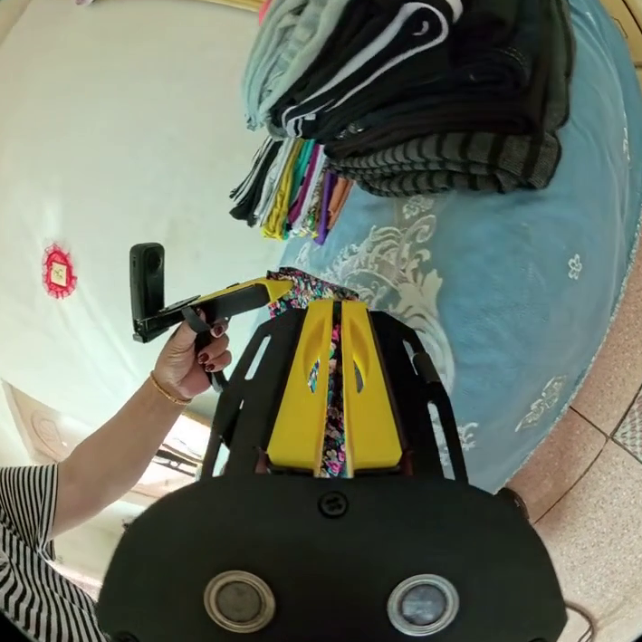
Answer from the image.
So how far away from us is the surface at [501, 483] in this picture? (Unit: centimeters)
It's roughly 35.0 cm from the lens.
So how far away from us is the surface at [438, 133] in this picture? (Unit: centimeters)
It's roughly 19.5 cm from the lens.
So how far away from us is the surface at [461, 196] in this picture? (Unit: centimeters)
It's roughly 23.9 cm from the lens.
